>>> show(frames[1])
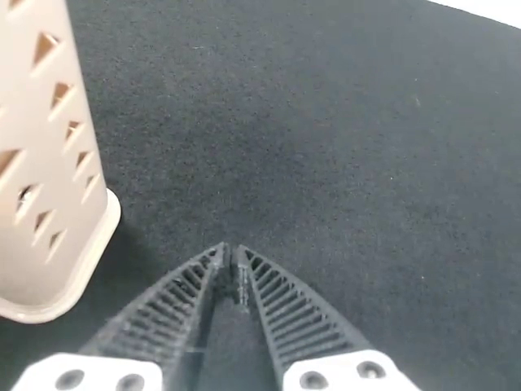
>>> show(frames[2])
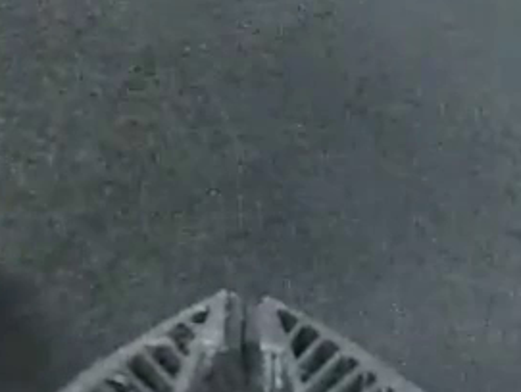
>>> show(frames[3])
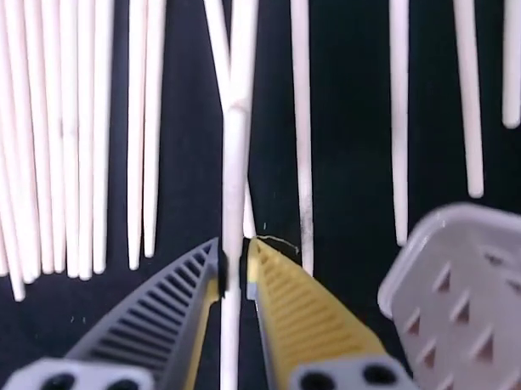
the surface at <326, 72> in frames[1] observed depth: 303 mm.
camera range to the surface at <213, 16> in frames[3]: 125 mm.
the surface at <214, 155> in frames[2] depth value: 245 mm.
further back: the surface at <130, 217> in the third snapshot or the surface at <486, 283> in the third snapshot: The surface at <130, 217> in the third snapshot.
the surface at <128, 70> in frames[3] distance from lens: 133 mm.
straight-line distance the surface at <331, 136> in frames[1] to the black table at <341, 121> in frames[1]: 20 mm.
